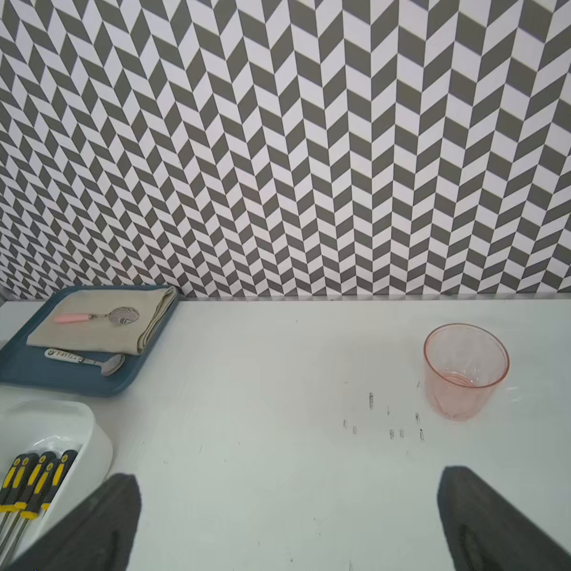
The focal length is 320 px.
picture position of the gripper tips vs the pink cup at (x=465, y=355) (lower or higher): lower
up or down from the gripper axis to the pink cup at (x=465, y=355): down
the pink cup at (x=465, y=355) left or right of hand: right
